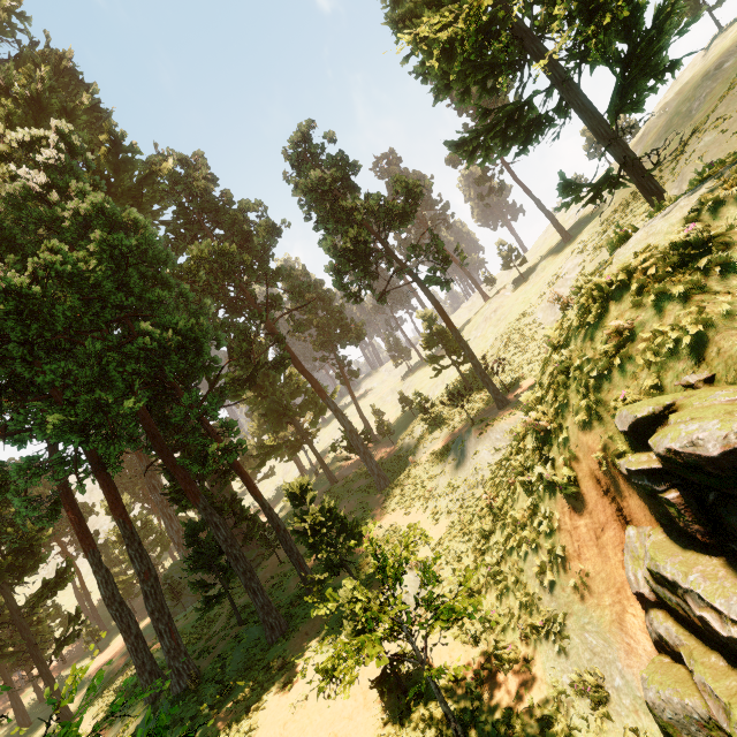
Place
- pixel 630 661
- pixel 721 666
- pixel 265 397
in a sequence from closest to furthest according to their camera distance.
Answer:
pixel 721 666 < pixel 630 661 < pixel 265 397

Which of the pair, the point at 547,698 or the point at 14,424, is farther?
the point at 14,424

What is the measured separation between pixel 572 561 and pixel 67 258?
70.0 feet

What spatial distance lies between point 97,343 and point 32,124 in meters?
25.9

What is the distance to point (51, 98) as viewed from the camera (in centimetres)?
2792

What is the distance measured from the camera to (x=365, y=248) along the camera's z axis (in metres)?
24.9

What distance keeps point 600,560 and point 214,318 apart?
32.2m

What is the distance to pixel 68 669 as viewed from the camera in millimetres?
39750

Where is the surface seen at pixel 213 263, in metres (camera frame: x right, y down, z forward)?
(-11.64, -7.92, 27.70)

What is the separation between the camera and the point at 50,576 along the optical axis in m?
70.7

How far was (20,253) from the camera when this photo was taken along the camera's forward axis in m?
20.2

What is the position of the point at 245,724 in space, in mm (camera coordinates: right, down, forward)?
(-4264, 12392, 12812)

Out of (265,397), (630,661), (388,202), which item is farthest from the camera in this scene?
(265,397)

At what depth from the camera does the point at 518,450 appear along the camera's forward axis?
1251 cm

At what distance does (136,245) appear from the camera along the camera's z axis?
19562mm

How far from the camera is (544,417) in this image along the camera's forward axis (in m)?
9.95

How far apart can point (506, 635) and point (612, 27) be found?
891 inches

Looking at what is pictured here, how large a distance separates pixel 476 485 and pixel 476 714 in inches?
377

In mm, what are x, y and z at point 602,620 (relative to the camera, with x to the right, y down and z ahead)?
(4986, 5353, 7840)

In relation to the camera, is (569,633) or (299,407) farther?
(299,407)

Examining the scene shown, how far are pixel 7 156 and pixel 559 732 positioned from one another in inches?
1322

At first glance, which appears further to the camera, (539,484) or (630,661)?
(539,484)

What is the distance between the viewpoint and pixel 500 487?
14.0m
